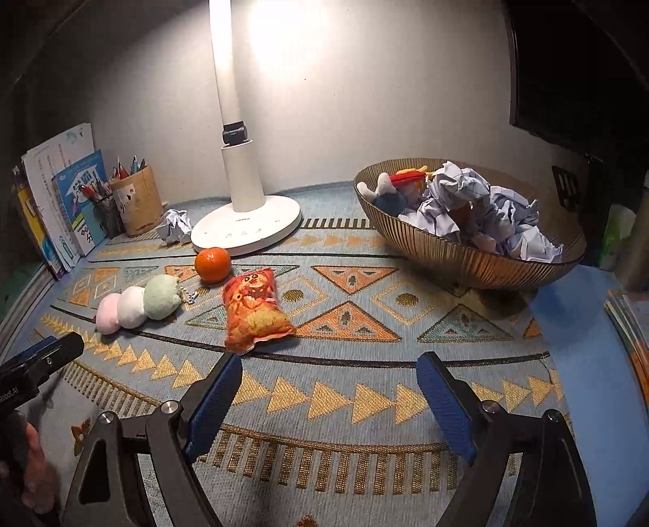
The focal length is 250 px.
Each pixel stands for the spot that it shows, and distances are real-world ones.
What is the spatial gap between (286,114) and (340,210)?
17.6 centimetres

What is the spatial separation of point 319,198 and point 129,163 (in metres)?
0.441

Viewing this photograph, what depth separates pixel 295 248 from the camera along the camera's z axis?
0.922 feet

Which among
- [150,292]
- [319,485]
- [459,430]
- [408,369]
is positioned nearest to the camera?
[459,430]

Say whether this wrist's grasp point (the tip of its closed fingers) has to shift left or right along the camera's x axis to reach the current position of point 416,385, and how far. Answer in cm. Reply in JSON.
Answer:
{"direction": "right", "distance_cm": 5.8}

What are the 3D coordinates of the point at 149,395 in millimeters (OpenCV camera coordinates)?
(-140, 85, 146)

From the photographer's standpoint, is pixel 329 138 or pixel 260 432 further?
pixel 329 138

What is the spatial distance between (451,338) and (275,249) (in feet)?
0.684

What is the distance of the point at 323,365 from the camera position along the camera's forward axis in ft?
0.549

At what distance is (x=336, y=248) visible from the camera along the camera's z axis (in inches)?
10.90

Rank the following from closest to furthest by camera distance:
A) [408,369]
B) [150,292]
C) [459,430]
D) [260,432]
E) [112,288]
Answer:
[459,430] → [260,432] → [408,369] → [150,292] → [112,288]

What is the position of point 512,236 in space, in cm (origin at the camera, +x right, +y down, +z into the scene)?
(16.9, -4.7, 17.9)

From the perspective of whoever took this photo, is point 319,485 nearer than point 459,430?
No

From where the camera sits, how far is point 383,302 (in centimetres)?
20.9

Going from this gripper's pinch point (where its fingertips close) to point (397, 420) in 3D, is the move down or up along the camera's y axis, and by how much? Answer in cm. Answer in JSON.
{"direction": "down", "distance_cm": 4.4}

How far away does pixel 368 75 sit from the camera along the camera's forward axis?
0.836 ft

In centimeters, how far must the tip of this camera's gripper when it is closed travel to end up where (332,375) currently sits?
3.9

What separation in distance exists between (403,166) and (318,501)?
377 millimetres

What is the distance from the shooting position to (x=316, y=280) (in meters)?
0.237

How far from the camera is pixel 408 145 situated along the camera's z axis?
31.8cm

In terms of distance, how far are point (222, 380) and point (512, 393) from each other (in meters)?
0.181

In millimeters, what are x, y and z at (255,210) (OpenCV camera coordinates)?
(-103, -112, 338)

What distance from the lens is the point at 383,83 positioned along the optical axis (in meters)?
0.260

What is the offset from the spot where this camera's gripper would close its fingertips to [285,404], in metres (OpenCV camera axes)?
(-0.028, 0.038, 0.016)

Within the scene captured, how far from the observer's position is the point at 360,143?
1.079ft

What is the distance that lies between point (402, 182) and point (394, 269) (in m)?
0.086
